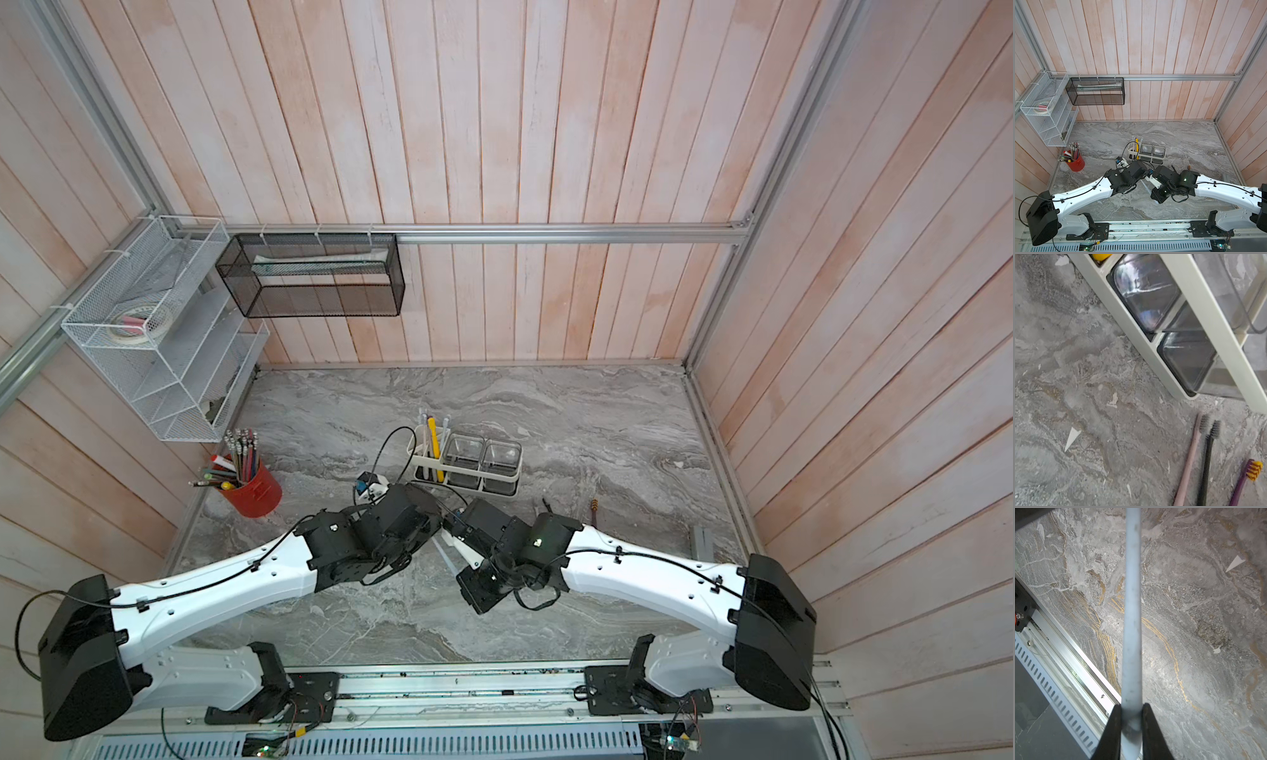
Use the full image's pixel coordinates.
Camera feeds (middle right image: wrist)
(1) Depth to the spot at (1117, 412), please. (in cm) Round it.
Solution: 26 cm from the camera.
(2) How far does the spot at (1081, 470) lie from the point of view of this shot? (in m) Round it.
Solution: About 0.24 m from the camera.
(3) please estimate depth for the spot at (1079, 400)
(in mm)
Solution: The spot at (1079, 400) sits about 234 mm away.
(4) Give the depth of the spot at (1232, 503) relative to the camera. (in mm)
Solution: Estimated at 395 mm.
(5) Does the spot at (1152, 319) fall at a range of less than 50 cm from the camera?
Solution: yes
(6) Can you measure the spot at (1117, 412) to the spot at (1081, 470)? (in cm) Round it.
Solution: Somewhere around 6 cm.
